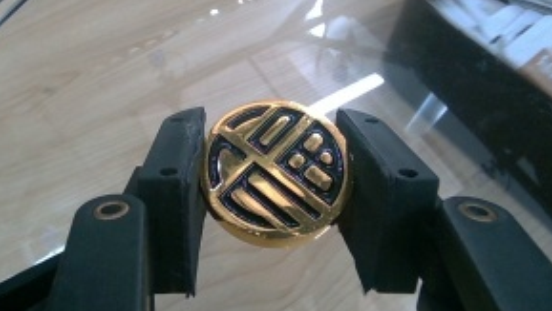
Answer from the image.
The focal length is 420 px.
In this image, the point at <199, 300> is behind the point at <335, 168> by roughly 0.098 m.
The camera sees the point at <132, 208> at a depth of 0.069 m.
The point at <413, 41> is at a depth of 0.250 m.
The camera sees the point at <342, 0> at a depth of 0.313 m.
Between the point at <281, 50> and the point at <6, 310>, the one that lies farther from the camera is the point at <281, 50>.
